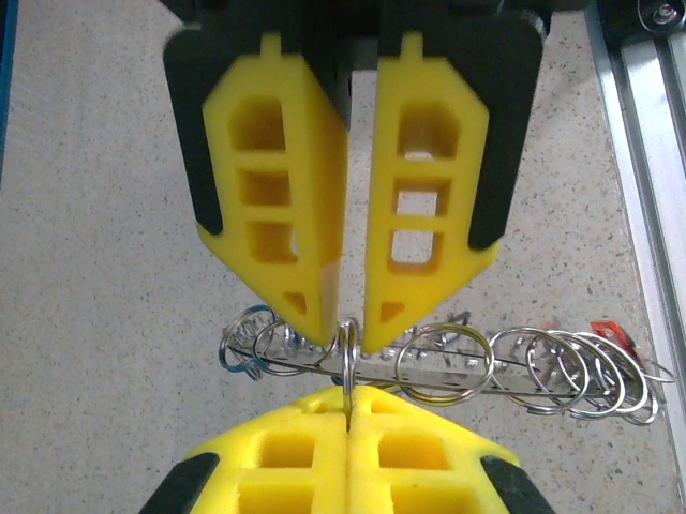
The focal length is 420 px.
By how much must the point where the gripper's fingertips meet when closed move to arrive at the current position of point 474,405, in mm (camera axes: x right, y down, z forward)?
(98, 78, 220)

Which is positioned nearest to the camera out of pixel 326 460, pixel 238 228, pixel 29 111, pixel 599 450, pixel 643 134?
pixel 326 460

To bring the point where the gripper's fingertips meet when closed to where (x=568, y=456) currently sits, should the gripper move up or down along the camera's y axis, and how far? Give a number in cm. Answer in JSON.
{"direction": "down", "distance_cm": 10.5}

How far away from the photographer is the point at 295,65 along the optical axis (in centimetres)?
7.0

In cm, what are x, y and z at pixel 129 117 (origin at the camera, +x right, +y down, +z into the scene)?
(-25.4, -16.6, 49.2)

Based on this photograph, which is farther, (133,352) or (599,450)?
(133,352)

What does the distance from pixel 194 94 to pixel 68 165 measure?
551 mm

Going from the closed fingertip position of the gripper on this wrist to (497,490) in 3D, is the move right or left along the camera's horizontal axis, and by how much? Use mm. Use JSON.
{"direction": "right", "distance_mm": 19}

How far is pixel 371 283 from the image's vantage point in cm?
8.5

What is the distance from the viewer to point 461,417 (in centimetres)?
31.4

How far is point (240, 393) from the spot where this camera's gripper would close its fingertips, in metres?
0.318

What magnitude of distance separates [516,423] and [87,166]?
0.534m

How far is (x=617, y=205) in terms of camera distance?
0.300 meters

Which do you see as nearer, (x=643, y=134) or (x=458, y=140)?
(x=458, y=140)

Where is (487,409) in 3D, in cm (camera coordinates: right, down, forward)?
(10.8, 11.4, 30.9)

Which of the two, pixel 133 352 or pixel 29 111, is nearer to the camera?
pixel 133 352

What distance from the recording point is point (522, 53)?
0.209 feet

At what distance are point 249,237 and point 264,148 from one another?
1.8 cm

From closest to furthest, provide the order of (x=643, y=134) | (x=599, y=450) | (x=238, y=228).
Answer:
(x=238, y=228) < (x=599, y=450) < (x=643, y=134)

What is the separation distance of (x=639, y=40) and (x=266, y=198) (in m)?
0.361

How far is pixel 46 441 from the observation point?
0.456 m

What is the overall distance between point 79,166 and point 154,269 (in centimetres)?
18.8

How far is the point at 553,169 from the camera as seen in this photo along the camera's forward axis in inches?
12.58

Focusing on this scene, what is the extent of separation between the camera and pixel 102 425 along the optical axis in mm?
432

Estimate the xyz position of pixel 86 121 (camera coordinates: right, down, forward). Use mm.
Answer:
(-322, -169, 517)

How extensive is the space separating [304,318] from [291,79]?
0.048 meters

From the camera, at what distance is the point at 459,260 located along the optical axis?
0.080 metres
